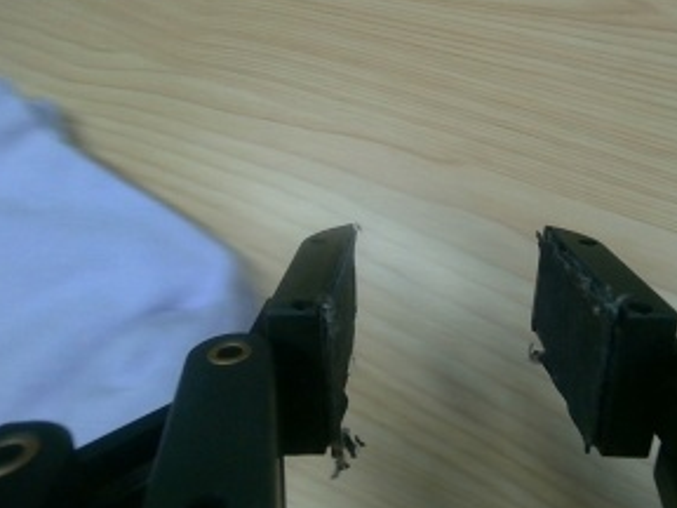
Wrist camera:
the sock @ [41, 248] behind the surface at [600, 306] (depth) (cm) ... 10.8
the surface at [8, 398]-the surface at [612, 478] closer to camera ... surface at [612, 478]
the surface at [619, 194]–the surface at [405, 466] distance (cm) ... 10.0
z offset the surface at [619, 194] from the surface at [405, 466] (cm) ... 2.1
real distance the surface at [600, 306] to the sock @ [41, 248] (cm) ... 17.2
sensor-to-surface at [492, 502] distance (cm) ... 11.7
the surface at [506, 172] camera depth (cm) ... 15.8
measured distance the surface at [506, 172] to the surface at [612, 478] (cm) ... 9.1
